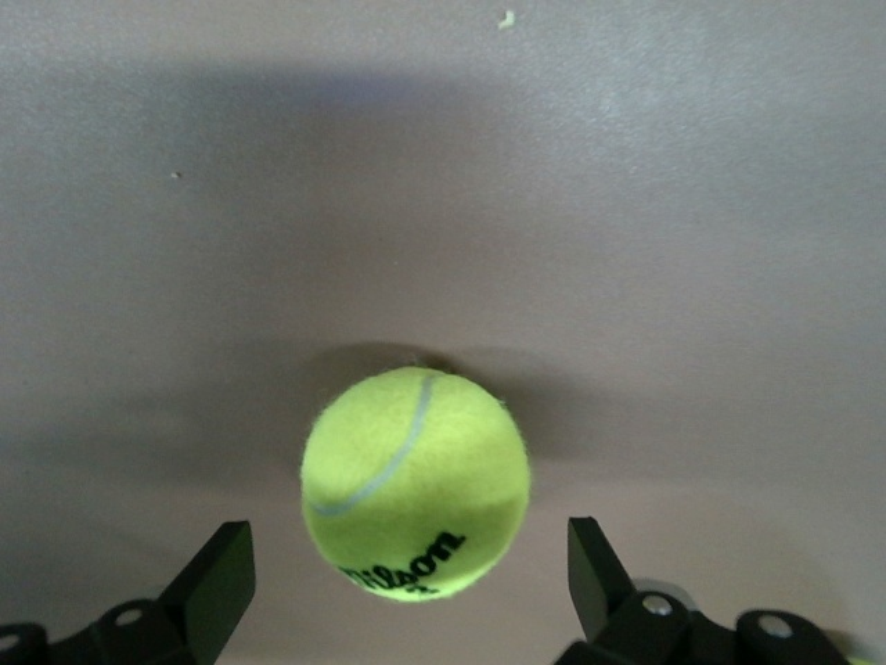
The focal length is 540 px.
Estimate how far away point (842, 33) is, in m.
0.145
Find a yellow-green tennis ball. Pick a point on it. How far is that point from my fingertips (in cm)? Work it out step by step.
Where the fingertips would meet: pixel (411, 529), depth ~ 16.4 cm
Yellow-green tennis ball: pixel (417, 464), depth ~ 14.1 cm
Ahead = object depth - fingertip depth = 14.1 - 16.4 = -2.3 cm
Right of the fingertips ~ 0.3 cm
Down from the fingertips ~ -2.5 cm
Distance = sqrt(ahead**2 + right**2 + down**2) = sqrt((-2.3)**2 + 0.3**2 + (-2.5)**2) = 3.4 cm
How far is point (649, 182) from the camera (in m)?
0.160
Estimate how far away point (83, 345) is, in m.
0.183
